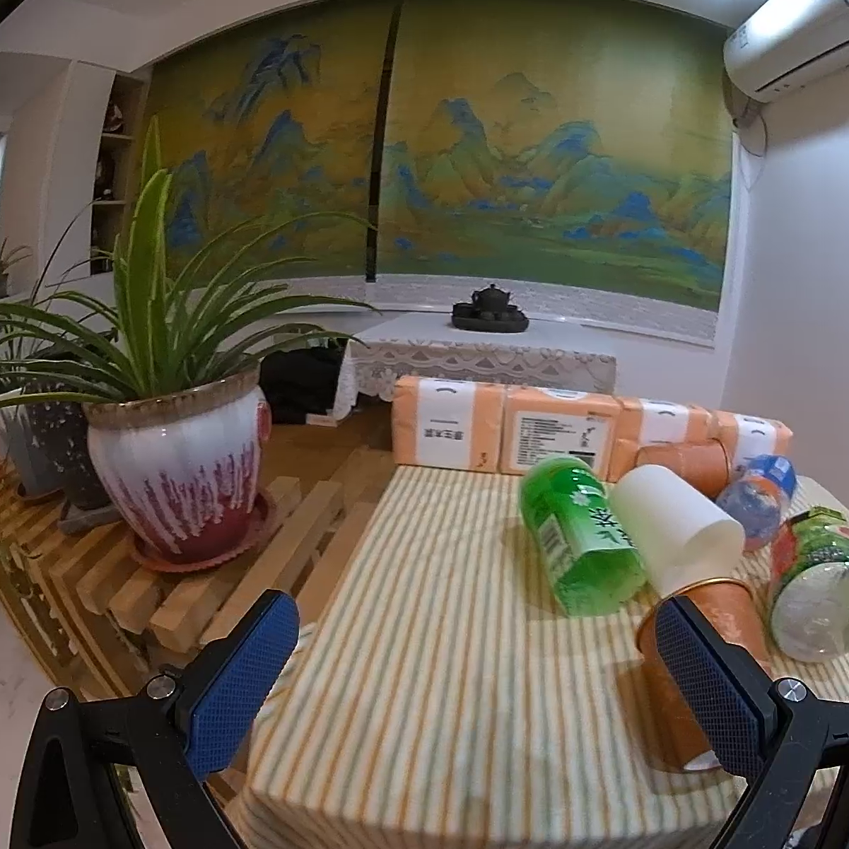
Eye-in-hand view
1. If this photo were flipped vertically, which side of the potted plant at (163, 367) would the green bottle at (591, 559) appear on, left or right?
right
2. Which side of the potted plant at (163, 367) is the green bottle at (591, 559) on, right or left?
right
